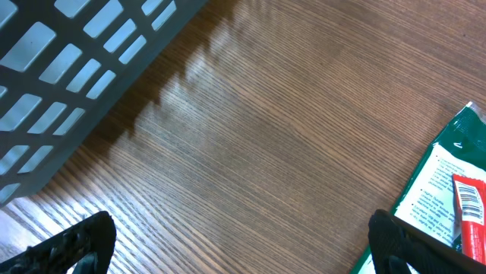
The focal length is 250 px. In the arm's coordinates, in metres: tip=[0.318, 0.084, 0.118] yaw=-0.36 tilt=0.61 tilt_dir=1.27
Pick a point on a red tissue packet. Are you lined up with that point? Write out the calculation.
Red tissue packet: at (469, 186)
Where the gripper would land if lowered vertically: (248, 197)
Offset right in the picture ~ 0.182 m
Offset up in the picture ~ 0.012 m
Picture right, in the arm's axes = (cos(yaw), sin(yaw)) = (cos(-0.36), sin(-0.36)) = (0.936, -0.352)
Picture up, in the arm's axes = (-sin(yaw), cos(yaw)) = (0.352, 0.936)
Move = offset right * picture right + offset up * picture up = 0.182 * (0.936, -0.352) + 0.012 * (0.352, 0.936) = (0.175, -0.053) m
New position = tip + move = (0.318, 0.084) + (0.175, -0.053) = (0.493, 0.031) m
Length of the move = sqrt(0.175**2 + (-0.053)**2) = 0.183 m
Lined up (within 0.02 m)? 0.183 >= 0.02, so no
